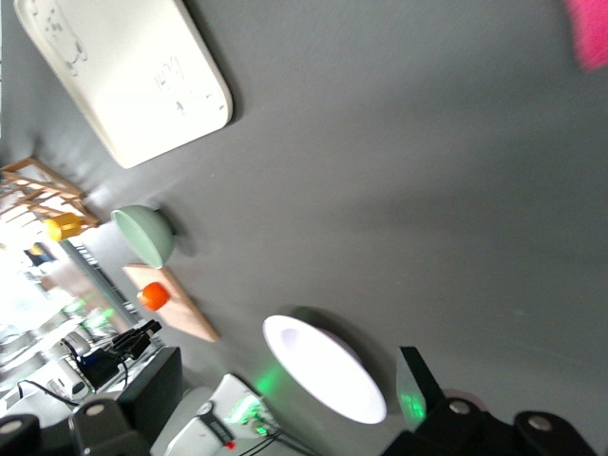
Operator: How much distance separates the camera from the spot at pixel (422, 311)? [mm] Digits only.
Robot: 374
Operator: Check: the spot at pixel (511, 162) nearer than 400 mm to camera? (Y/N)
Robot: Y
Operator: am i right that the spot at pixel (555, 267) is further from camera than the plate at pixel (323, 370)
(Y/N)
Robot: N
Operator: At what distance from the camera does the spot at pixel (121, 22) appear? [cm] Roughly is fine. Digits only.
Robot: 41
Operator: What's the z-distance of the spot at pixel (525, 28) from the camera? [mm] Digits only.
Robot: 191
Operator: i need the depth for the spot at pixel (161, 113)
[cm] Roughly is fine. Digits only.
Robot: 47
